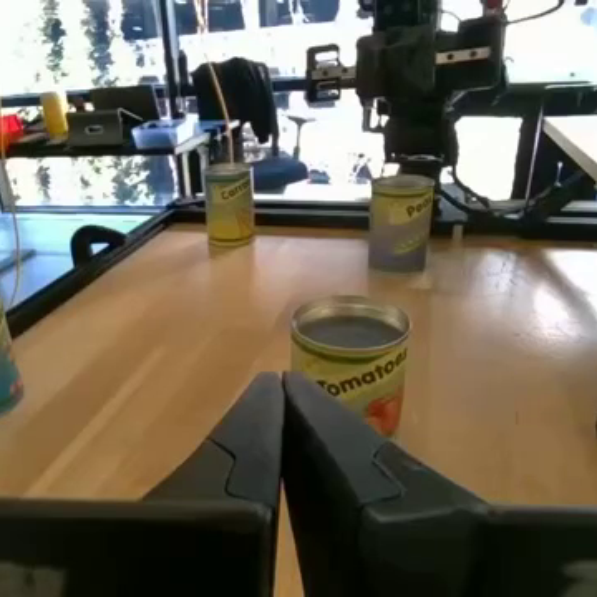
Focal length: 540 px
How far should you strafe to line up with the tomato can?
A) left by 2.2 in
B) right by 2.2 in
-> B
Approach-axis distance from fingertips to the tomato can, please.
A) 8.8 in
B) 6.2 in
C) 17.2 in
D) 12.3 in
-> B
